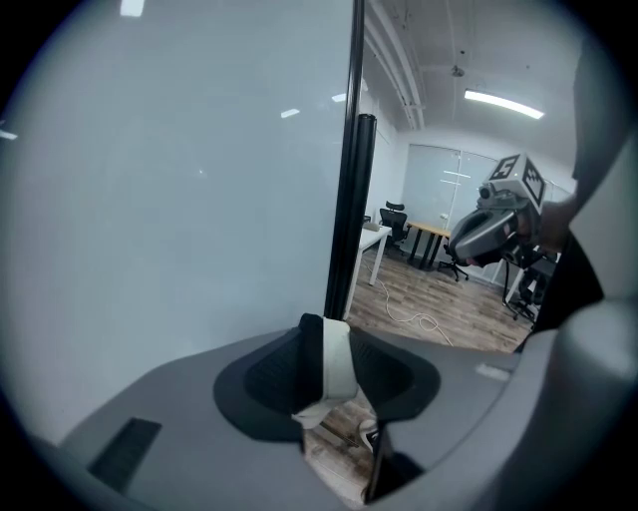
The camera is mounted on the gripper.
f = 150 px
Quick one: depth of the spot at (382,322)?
1332 mm
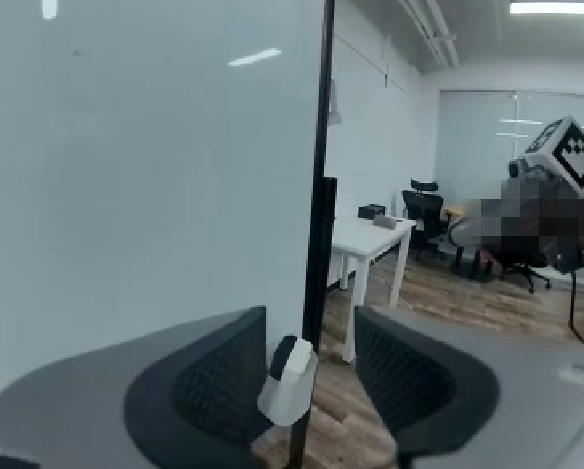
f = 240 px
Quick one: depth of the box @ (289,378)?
270 mm
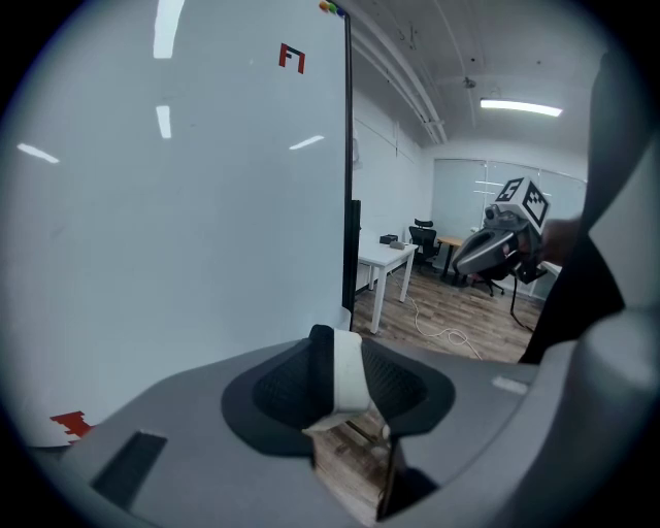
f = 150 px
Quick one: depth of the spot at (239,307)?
201 mm
